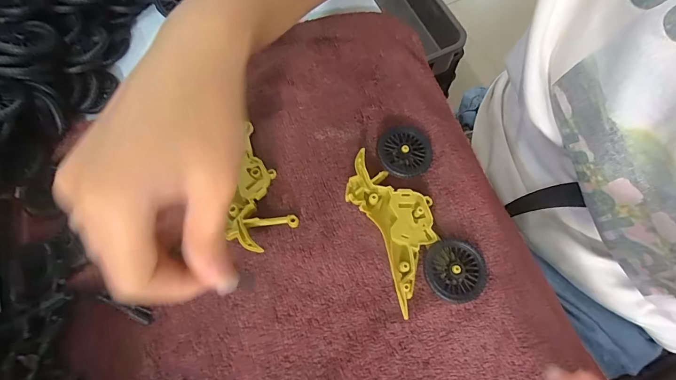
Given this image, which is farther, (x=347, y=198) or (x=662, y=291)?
(x=662, y=291)

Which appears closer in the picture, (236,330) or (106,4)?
(236,330)

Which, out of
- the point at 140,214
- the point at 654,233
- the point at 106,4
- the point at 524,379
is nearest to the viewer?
the point at 140,214

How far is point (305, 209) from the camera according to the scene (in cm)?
24.4

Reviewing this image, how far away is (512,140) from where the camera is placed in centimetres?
35.4

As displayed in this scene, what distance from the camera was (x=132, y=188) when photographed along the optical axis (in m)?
0.14

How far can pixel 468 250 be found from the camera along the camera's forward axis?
0.722 ft

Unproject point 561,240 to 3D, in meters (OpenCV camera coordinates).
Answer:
(0.196, 0.044, 0.307)

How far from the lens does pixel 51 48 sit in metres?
0.26

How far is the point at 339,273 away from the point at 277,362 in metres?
0.07

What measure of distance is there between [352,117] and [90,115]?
0.711 feet

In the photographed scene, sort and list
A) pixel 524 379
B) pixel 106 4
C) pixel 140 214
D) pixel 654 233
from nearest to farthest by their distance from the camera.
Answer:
pixel 140 214 → pixel 524 379 → pixel 654 233 → pixel 106 4

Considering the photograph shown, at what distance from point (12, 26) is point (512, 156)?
1.434 ft

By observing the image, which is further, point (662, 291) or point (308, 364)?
point (662, 291)

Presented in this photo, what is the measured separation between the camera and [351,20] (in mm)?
290

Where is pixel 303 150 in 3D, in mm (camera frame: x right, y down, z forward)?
(-26, -29, 259)

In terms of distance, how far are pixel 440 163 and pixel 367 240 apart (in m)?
0.07

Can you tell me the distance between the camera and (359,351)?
0.21m

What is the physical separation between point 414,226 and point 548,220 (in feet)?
0.54

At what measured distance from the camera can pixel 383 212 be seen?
0.23 m

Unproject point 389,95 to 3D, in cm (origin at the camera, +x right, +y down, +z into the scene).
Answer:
(4.0, -7.2, 26.7)

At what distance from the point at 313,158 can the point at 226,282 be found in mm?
115

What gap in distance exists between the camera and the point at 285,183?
25.1 cm
